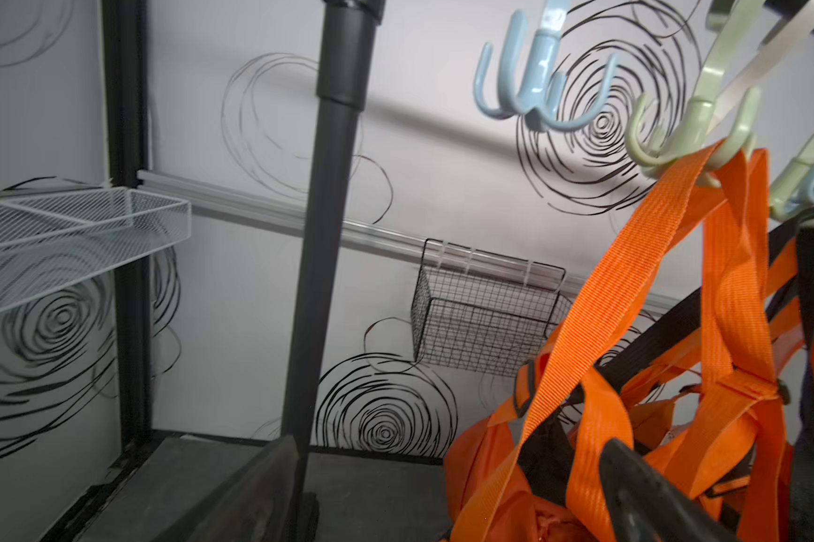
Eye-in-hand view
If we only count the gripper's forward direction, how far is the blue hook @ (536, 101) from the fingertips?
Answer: Estimated 13.8 centimeters.
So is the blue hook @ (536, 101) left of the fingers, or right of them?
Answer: Pretty sure it's right.
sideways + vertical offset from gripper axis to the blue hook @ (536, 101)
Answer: The gripper should go 5.1 centimeters right and 8.8 centimeters up.
